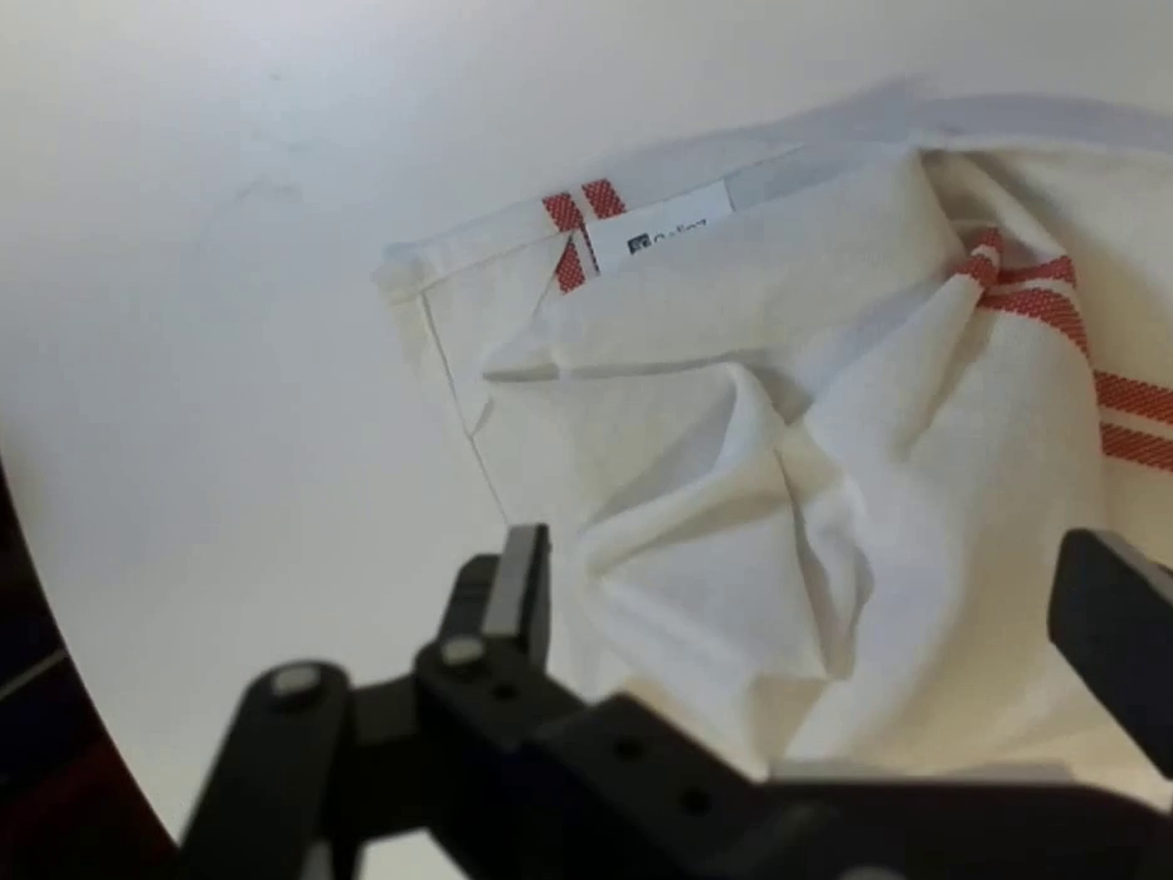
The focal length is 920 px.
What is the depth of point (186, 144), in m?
0.344
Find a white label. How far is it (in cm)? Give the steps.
Position in the image: (626, 234)
Edge pixels: (593, 249), (729, 203)
Span in the image = sqrt((729 - 593)^2 + (249 - 203)^2) = 144 px
Real span ≈ 4.8 cm
Depth = focal length * real span / span in the image = 920 * 4.8 / 144 = 30.7 cm
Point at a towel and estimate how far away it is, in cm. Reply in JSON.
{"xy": [809, 363], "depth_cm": 27.9}
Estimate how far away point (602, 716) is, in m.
0.096
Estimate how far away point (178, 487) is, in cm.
40.3
